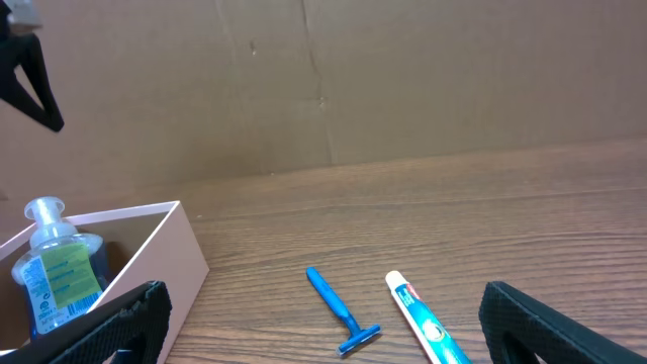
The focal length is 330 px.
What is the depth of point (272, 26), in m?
0.542
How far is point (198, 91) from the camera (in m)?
0.609
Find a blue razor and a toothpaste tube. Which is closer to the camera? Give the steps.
Blue razor: at (360, 335), depth ≈ 28.3 cm
Toothpaste tube: at (441, 348), depth ≈ 25.0 cm
Comparison: 25.0 < 28.3
Closer to the camera: toothpaste tube
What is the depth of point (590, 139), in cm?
56.0
